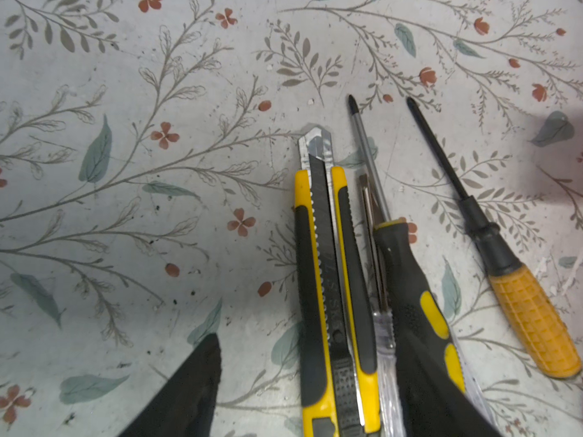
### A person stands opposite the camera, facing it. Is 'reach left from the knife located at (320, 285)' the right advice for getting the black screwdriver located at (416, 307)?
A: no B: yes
B

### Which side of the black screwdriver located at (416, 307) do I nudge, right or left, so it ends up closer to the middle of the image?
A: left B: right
B

